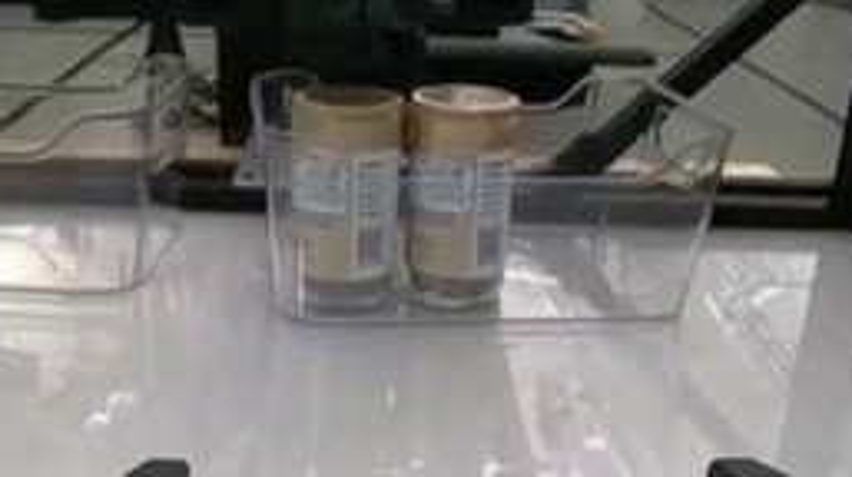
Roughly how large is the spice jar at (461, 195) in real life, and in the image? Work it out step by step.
True size ≈ 11.9 cm
Edges: (458, 306), (465, 88)
Apparent size = √((465 − 458)² + (306 − 88)²) = 218 px
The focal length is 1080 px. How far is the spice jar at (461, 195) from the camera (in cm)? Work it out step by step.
Depth = focal length × true size ÷ apparent size = 1080 × 11.9 ÷ 218 = 59.0 cm
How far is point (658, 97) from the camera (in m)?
0.686
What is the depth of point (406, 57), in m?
0.578
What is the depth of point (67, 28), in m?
1.094
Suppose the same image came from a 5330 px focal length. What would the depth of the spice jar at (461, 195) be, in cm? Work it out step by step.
Depth = focal length × true size ÷ apparent size = 5330 × 11.9 ÷ 218 = 290.9 cm
